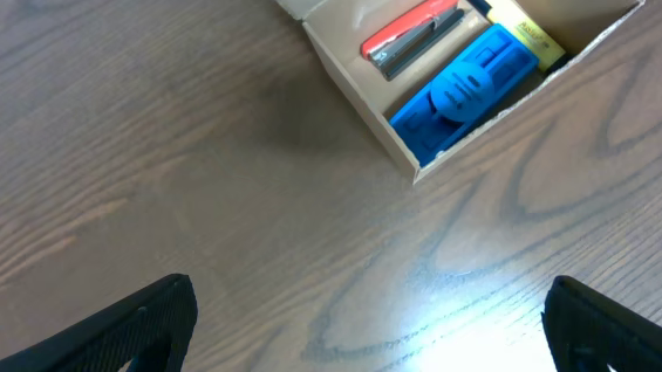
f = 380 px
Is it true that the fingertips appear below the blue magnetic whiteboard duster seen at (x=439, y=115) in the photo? Yep
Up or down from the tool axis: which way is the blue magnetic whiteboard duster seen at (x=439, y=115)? Down
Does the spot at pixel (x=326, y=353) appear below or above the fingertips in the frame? Below
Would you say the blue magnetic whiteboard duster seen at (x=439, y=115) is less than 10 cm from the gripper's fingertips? Nope
